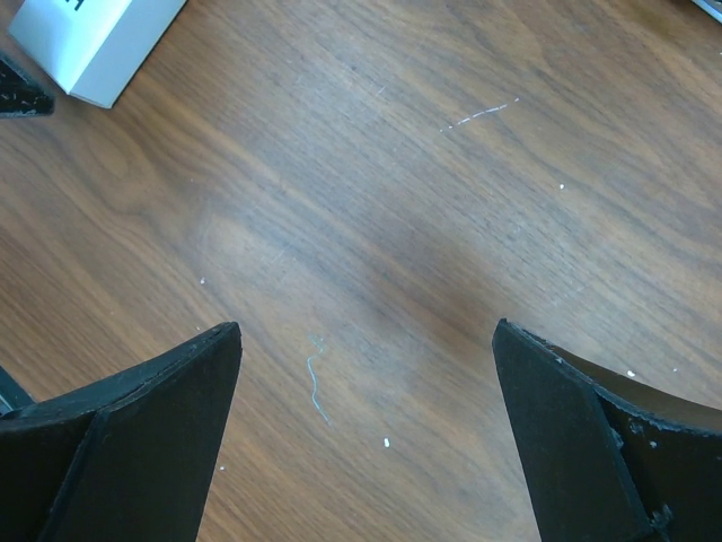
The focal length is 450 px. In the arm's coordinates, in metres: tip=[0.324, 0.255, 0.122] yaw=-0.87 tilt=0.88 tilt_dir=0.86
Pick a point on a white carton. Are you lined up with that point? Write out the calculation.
White carton: pixel (91, 44)
Where the gripper would land, going straight down: (405, 306)
Offset right in the image ≈ -0.173 m
Offset up in the image ≈ 0.150 m
Image right, in the arm's axes = (cos(yaw), sin(yaw)) = (cos(-0.87), sin(-0.87)) = (0.645, -0.764)
Image up, in the arm's axes = (-sin(yaw), cos(yaw)) = (0.764, 0.645)
Move = offset right · image right + offset up · image up = -0.173 · (0.645, -0.764) + 0.150 · (0.764, 0.645) = (0.003, 0.229) m
Target = tip + move = (0.324, 0.255) + (0.003, 0.229) = (0.327, 0.484) m
Distance to move = √(0.003² + 0.229²) = 0.229 m
Lined up (within 0.02 m)? 0.229 ≥ 0.02, so no
